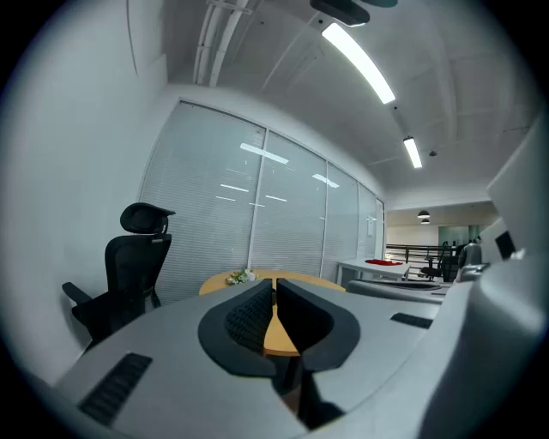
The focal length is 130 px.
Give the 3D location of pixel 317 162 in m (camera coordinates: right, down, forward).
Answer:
(0.672, -0.846, 1.816)

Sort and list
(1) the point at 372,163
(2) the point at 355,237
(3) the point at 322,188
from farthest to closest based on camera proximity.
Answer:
(1) the point at 372,163 → (2) the point at 355,237 → (3) the point at 322,188

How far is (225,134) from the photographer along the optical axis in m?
1.156

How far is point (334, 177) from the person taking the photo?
2.006 meters

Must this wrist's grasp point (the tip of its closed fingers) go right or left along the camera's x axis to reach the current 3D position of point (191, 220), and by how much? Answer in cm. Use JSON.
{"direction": "left", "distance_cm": 69.5}

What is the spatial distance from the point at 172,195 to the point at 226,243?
62.1cm

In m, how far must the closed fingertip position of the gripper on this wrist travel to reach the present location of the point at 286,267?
1.409

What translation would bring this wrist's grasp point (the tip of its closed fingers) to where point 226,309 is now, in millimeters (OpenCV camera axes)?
(-34, -4, -50)

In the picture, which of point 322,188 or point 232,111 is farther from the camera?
point 322,188

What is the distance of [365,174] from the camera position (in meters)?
2.745

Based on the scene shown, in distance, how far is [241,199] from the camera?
121.9cm

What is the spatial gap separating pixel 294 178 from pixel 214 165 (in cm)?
93.7

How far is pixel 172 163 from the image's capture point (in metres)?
0.918

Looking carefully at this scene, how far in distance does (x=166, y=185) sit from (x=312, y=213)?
1.633 m

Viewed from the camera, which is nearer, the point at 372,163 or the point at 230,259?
the point at 230,259

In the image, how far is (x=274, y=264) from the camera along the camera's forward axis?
135.0cm

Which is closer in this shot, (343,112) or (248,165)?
(248,165)

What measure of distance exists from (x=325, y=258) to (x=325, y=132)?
7.085 ft

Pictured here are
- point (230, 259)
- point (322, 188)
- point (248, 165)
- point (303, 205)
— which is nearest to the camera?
point (230, 259)

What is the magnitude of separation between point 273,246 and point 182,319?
132.8 centimetres

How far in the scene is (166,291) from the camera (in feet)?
2.700

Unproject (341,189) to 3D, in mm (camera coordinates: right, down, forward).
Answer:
(1204, -516, 2099)

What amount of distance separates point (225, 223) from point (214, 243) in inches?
7.92

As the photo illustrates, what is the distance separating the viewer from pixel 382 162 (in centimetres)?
293.2

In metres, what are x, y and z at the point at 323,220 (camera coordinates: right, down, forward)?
(0.724, 0.035, 1.790)

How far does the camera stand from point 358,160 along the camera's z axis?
8.434ft

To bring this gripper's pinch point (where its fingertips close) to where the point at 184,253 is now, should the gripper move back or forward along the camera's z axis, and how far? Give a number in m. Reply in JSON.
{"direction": "forward", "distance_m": 0.831}
